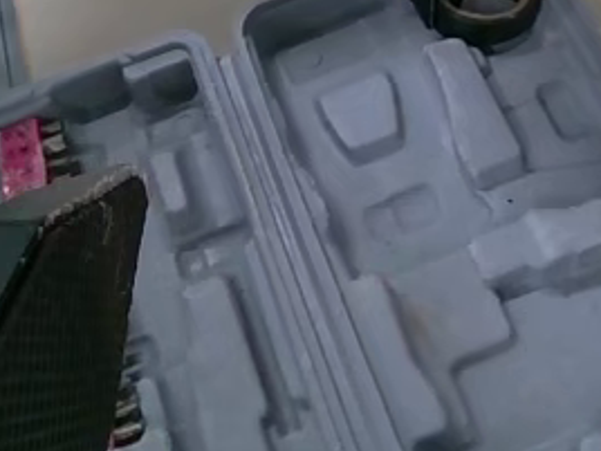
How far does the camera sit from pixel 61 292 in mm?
79

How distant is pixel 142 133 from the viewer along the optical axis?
327mm

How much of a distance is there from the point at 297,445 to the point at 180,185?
98 millimetres

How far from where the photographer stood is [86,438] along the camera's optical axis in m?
0.09

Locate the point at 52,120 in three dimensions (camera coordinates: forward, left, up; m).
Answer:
(0.329, 0.090, 0.039)

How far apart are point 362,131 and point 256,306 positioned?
0.235 feet

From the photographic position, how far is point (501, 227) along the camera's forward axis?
11.29 inches

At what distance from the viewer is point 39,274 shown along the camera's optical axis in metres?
0.07

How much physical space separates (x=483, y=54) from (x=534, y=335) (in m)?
0.10

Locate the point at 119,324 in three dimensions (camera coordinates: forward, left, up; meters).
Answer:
(0.095, 0.018, -0.010)

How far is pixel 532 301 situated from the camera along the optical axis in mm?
280

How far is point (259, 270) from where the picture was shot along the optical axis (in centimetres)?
28.8

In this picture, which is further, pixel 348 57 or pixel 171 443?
pixel 348 57

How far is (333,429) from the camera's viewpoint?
26.1 cm

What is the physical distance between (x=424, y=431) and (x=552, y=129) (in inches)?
4.36

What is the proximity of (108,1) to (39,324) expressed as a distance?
0.30m

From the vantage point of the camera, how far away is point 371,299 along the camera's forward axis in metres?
0.28

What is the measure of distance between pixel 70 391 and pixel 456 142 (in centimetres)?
23.2

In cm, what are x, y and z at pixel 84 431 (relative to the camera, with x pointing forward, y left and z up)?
(8.4, 1.9, -1.8)
